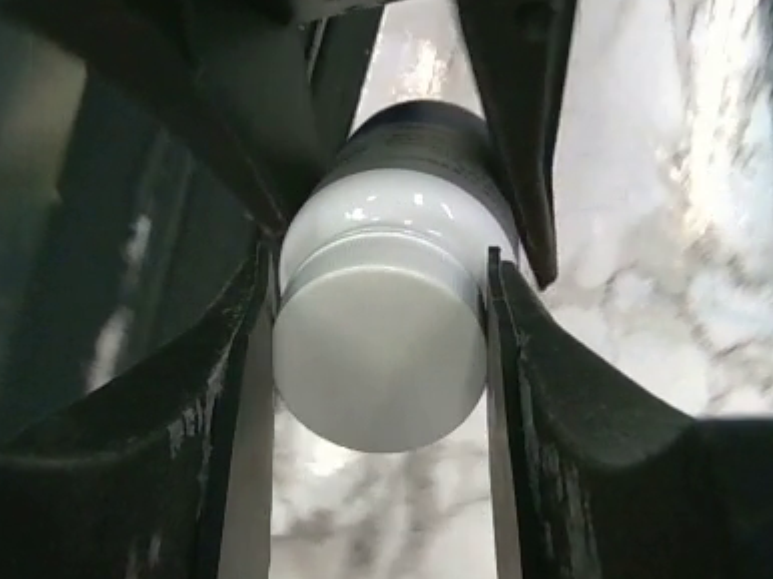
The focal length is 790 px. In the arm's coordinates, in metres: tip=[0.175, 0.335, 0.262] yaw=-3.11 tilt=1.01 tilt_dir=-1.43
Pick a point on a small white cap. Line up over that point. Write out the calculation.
Small white cap: pixel (379, 329)
Going straight down, the gripper lands at: (389, 282)
Gap right in the picture ~ 0.001 m
Gap up in the picture ~ -0.008 m
Picture right, in the arm's axes = (cos(yaw), sin(yaw)) = (cos(-3.11), sin(-3.11)) = (-1.000, -0.032)
Picture up, in the arm's axes = (-sin(yaw), cos(yaw)) = (0.032, -1.000)
Move = gap right * picture right + gap up * picture up = 0.001 * (-1.000, -0.032) + (-0.008) * (0.032, -1.000) = (-0.001, 0.008) m
Target = tip + move = (0.175, 0.335) + (-0.001, 0.008) = (0.174, 0.343) m
Length of the move = sqrt((-0.001)**2 + 0.008**2) = 0.008 m
Lined up to begin with (within 0.02 m)? 0.008 < 0.02, so yes
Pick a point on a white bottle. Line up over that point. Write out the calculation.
White bottle: pixel (383, 263)
Going straight down, the gripper lands at: (389, 282)
Gap right in the picture ~ 0.002 m
Gap up in the picture ~ 0.003 m
Picture right, in the arm's axes = (cos(yaw), sin(yaw)) = (cos(-3.11), sin(-3.11)) = (-1.000, -0.032)
Picture up, in the arm's axes = (-sin(yaw), cos(yaw)) = (0.032, -1.000)
Move = gap right * picture right + gap up * picture up = 0.002 * (-1.000, -0.032) + 0.003 * (0.032, -1.000) = (-0.002, -0.003) m
Target = tip + move = (0.175, 0.335) + (-0.002, -0.003) = (0.173, 0.332) m
Length of the move = sqrt((-0.002)**2 + (-0.003)**2) = 0.004 m
Lined up to begin with (within 0.02 m)? 0.004 < 0.02, so yes
